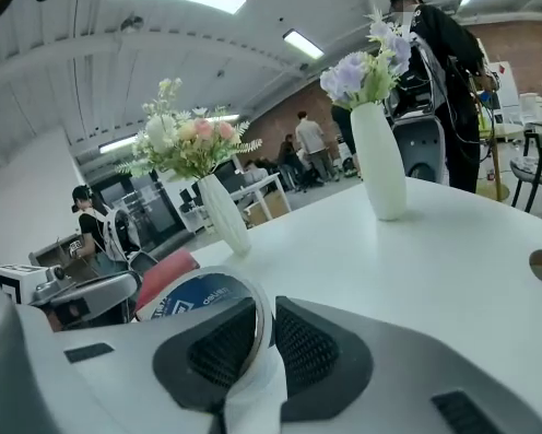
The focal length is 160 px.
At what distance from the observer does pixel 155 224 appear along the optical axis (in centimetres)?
398.6

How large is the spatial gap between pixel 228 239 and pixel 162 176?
5022 millimetres

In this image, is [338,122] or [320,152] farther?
[320,152]

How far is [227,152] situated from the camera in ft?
1.139

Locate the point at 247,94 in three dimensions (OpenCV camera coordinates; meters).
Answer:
(-0.578, -3.117, 3.624)

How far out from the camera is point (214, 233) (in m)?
4.004

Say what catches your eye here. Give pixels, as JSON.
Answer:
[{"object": "white table", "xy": [461, 244]}, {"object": "red book", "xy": [167, 265]}]

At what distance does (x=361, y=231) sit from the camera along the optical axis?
0.945 ft

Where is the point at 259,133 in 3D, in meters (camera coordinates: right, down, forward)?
(-0.347, -2.599, 4.844)

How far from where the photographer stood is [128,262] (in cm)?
103.1

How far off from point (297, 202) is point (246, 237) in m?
2.999

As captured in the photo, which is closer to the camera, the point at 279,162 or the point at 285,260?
the point at 285,260

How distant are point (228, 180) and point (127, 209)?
3.296 metres

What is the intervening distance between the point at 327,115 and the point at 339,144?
2.866 ft

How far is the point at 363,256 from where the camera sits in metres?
0.230

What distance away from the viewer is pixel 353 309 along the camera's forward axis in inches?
6.37

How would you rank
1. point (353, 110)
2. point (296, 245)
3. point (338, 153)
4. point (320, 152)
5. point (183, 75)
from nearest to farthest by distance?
point (353, 110) < point (296, 245) < point (183, 75) < point (320, 152) < point (338, 153)

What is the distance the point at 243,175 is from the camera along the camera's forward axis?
7.688 feet
